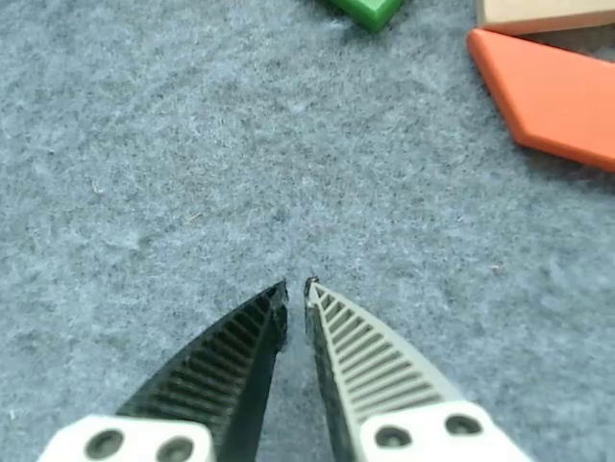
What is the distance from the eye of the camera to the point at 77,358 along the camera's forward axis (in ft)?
0.474

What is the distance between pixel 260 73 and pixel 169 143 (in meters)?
0.037

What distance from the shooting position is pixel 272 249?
0.134 meters

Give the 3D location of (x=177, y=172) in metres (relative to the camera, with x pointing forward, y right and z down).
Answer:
(0.141, -0.042, -0.019)

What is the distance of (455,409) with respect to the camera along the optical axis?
77 millimetres

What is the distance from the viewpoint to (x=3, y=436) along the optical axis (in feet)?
0.490

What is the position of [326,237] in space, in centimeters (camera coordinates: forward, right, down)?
(13.1, 0.6, 0.2)

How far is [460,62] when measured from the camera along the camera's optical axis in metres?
0.126

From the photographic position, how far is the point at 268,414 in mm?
131

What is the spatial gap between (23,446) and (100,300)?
2.29 inches

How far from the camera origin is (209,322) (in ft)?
0.448

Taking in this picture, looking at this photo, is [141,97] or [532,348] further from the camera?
[141,97]

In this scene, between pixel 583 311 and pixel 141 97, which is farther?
pixel 141 97

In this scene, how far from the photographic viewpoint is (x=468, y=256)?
12.3 centimetres

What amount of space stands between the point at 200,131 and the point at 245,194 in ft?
0.085

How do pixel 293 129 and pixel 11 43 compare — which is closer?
pixel 293 129

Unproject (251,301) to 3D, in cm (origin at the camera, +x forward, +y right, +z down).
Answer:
(11.5, -1.5, 1.9)

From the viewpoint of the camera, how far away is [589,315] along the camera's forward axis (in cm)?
11.7

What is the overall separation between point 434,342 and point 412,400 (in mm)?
45
